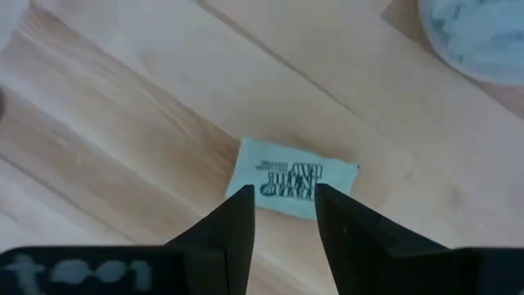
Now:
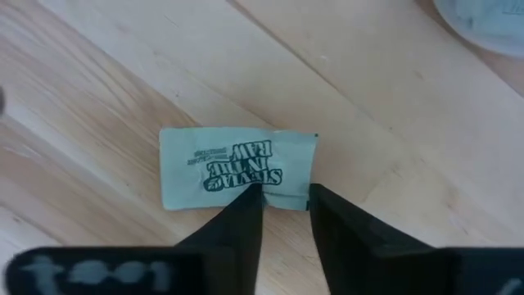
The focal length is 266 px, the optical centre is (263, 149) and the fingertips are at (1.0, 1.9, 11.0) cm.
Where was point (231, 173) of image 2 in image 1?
[284, 184]
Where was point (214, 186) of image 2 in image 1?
[268, 191]
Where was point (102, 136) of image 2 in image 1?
[168, 158]
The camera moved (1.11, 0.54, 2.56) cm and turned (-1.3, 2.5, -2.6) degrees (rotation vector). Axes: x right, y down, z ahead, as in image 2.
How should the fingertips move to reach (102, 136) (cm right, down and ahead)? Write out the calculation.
Same point in image 1: (168, 158)
Lens distortion: small
Without the rotation = (168, 158) rotated by (1.3, -2.5, 2.6) degrees = (155, 147)
Shift in x = 155 - 102 = 53 px
Pixels from centre = 155 - 263 = -108 px
Depth = (focal length · move right - pixels from centre · move ahead) / shift = (266 · 1.11 - (-108) · 2.56) / 53 = (295.26 - (-276.48)) / 53 = 571.74 / 53 = 10.8 cm
Right of the camera = (x - centre x) · depth / focal length = (102 - 263) · 10.8 / 266 = -6.5 cm
Down from the camera = (y - centre y) · depth / focal length = (136 - 149) · 10.8 / 266 = -0.5 cm
Offset = (right, down, depth) - fingertips = (-6.5, -0.5, 10.8) - (1.0, 1.9, 11.0) = (-7.5, -2.4, -0.2) cm
Would closing now pinch that exact spot? no
